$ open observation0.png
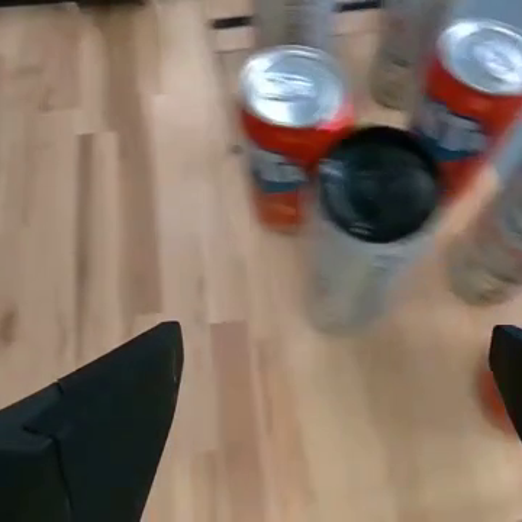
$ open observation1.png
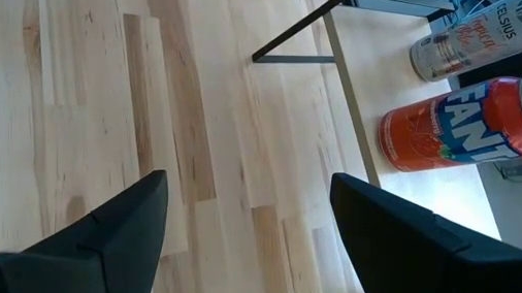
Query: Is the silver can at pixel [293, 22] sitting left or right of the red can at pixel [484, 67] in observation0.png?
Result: left
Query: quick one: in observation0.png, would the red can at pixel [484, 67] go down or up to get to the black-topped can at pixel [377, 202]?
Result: down
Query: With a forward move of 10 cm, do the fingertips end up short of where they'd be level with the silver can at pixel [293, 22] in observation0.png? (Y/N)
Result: Y
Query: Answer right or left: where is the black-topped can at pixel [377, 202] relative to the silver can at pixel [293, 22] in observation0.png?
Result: right
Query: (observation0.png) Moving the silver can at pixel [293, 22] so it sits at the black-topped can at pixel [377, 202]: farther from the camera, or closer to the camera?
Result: closer
